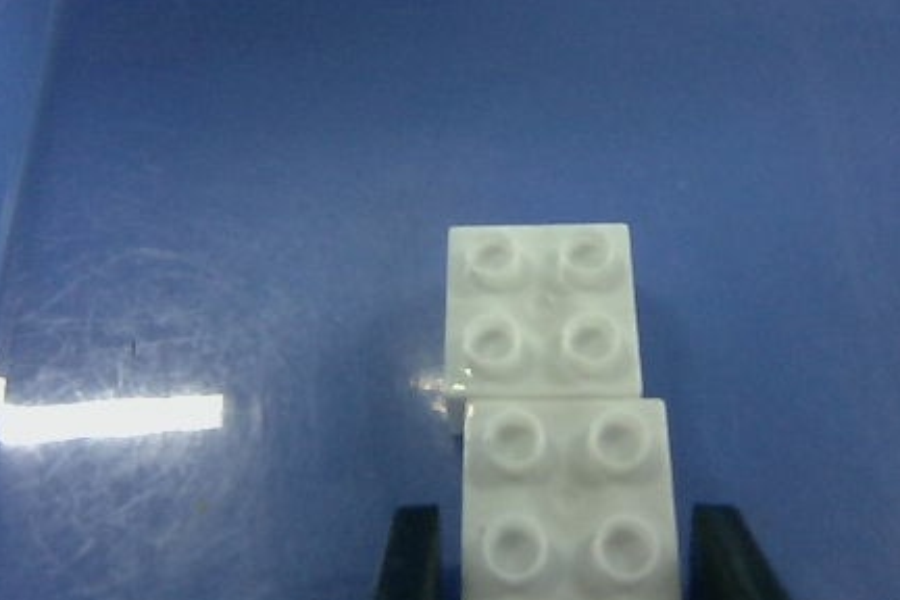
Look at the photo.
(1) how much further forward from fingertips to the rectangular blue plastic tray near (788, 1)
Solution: about 0.076 metres
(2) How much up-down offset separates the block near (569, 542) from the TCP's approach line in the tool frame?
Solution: up 0.011 metres
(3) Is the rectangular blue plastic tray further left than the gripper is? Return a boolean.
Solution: false
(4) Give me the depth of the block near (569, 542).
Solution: about 0.143 metres
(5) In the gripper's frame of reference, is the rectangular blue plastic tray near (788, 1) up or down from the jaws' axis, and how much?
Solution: up 0.099 metres
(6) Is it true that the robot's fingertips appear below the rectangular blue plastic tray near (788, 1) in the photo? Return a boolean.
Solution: true
